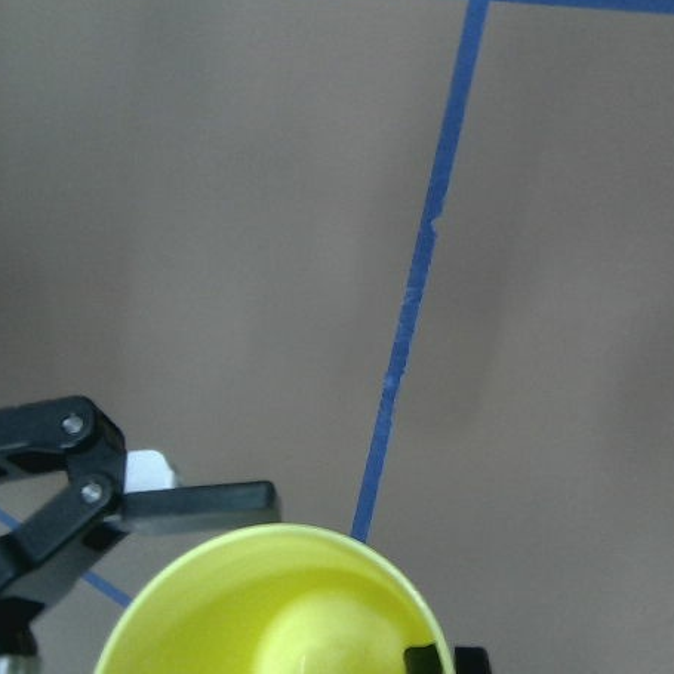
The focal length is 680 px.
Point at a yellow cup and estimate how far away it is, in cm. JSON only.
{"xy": [280, 599], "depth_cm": 19.1}
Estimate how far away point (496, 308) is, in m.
0.309
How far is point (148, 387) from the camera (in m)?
0.427
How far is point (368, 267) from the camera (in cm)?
34.0
